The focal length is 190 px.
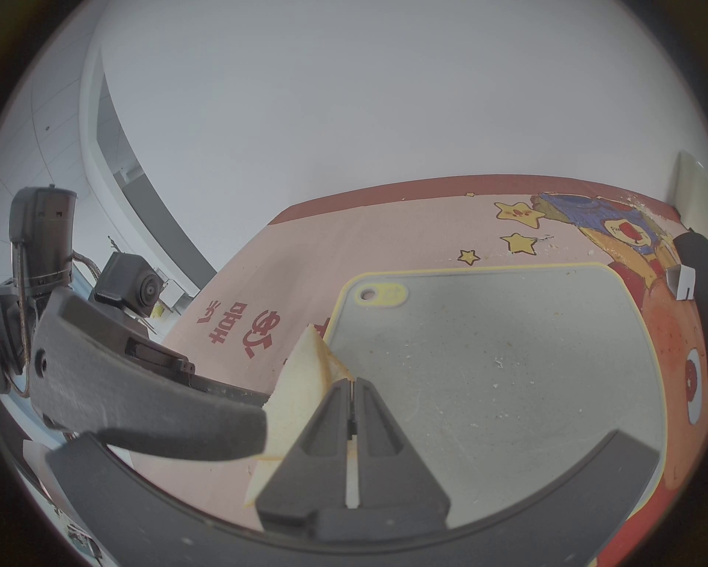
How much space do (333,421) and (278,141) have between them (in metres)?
0.528

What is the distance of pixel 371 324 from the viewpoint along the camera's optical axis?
5.64 inches

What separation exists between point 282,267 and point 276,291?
0.158 feet

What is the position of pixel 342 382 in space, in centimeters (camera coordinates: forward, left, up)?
(8.2, 0.5, -4.6)

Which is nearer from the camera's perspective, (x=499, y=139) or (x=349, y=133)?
(x=499, y=139)

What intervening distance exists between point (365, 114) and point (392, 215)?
220 mm

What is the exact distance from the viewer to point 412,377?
0.348 ft

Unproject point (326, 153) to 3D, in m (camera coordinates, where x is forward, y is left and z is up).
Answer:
(0.365, 0.059, 0.283)

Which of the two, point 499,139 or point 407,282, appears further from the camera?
point 499,139

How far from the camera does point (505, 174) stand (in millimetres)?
263

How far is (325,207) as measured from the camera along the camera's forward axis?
38.0cm

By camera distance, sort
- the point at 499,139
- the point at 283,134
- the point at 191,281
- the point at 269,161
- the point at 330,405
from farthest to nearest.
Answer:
the point at 191,281 → the point at 269,161 → the point at 283,134 → the point at 499,139 → the point at 330,405

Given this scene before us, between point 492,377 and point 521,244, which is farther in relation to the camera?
point 521,244

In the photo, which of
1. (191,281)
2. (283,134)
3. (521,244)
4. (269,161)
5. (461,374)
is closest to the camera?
(461,374)

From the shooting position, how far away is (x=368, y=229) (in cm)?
25.6

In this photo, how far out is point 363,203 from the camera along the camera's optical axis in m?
0.333

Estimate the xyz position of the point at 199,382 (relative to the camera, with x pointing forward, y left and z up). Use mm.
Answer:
(104, 110, -70)

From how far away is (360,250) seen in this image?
0.223 meters

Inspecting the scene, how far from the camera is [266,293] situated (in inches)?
8.87

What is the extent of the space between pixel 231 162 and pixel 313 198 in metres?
0.297

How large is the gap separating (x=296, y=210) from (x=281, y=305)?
1.077ft

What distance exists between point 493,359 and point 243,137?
2.099 ft

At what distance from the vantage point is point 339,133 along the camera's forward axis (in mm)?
324
